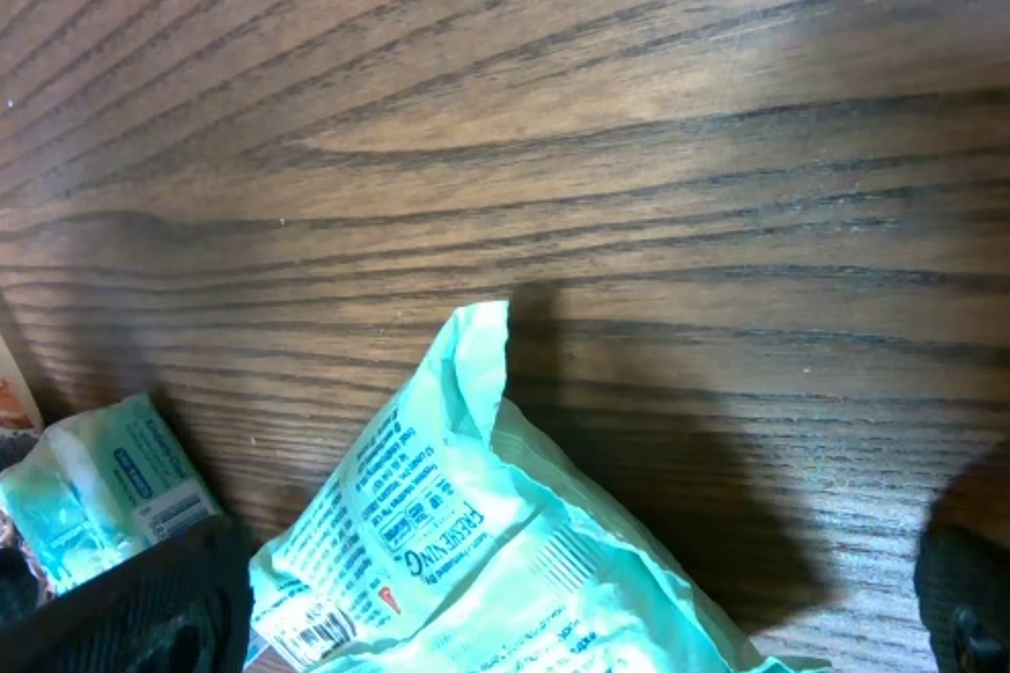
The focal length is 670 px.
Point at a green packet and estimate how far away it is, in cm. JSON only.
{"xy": [105, 491], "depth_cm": 16.1}
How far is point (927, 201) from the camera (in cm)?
8.3
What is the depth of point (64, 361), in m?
0.198
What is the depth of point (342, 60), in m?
0.117
